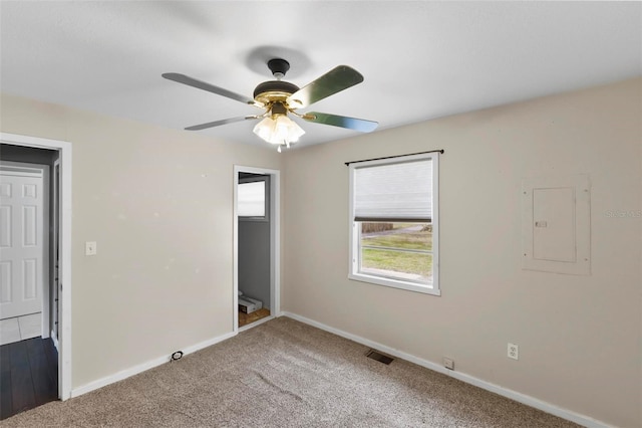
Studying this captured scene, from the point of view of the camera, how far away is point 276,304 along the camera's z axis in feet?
13.3

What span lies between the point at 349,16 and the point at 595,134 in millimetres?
1916

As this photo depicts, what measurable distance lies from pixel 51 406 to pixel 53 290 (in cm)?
165

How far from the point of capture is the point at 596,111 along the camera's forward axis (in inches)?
77.1

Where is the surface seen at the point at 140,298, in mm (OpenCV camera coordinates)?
(-1695, 798, 2719)

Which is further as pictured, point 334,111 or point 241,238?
point 241,238

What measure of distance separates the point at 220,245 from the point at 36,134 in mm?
1800

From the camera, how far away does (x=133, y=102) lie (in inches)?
87.4

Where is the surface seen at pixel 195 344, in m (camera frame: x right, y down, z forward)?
(-1.35, 1.39, 3.10)

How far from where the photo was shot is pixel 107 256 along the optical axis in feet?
8.24

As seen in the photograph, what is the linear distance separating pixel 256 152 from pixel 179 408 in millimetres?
2727

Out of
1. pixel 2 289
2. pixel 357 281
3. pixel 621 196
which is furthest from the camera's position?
pixel 2 289

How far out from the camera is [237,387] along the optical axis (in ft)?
8.02

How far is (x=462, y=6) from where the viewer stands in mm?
1175

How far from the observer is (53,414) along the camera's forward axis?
2.10m

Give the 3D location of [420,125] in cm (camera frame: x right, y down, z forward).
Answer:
(96, -85, 278)

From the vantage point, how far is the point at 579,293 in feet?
6.66

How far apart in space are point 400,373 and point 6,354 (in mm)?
4008

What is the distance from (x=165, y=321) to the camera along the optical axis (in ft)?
9.46

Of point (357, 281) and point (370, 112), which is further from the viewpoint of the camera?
point (357, 281)

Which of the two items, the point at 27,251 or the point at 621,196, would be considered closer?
the point at 621,196

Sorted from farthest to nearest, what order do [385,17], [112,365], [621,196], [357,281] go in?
[357,281] → [112,365] → [621,196] → [385,17]

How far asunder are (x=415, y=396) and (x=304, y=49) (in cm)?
260
